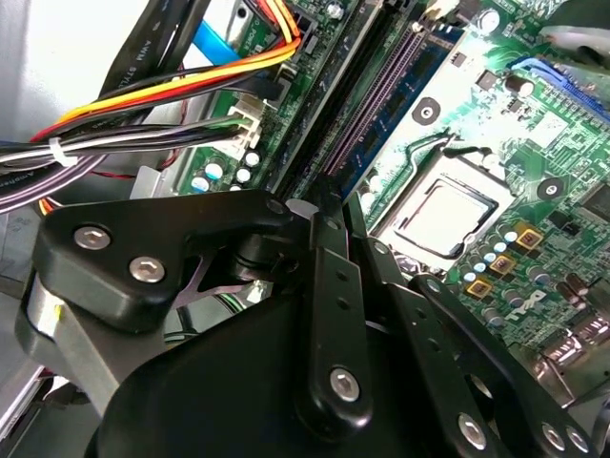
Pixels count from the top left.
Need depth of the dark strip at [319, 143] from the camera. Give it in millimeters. 164 millimeters
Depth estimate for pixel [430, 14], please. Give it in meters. 0.130 meters
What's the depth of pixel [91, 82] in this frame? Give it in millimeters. 171 millimeters
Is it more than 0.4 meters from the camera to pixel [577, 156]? Nope
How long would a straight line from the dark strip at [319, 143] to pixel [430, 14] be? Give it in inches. 2.5 inches
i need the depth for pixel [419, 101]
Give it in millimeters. 157 millimeters
